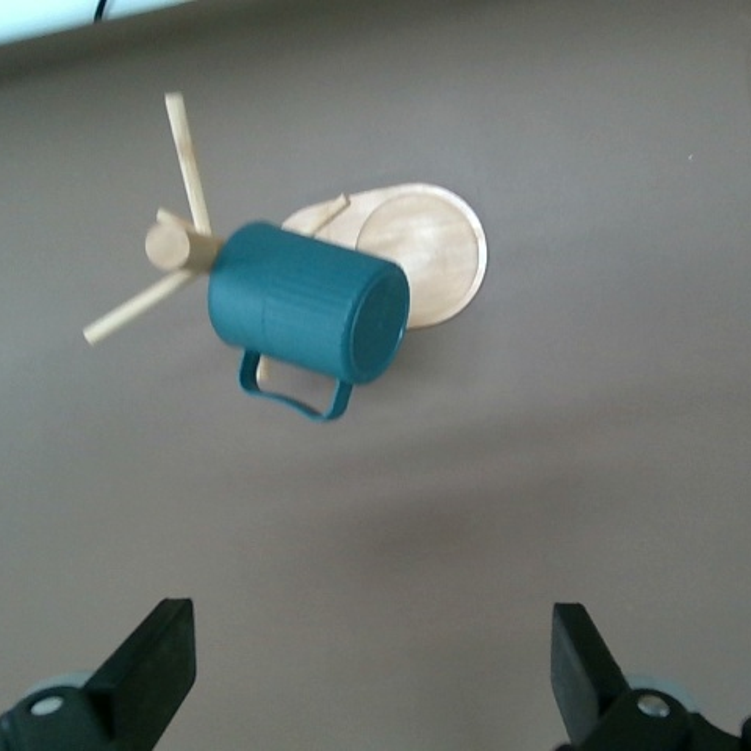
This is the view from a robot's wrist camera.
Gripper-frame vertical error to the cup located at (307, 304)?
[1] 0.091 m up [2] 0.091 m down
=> 1
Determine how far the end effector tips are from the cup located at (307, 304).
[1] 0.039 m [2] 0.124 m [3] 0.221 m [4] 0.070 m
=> 3
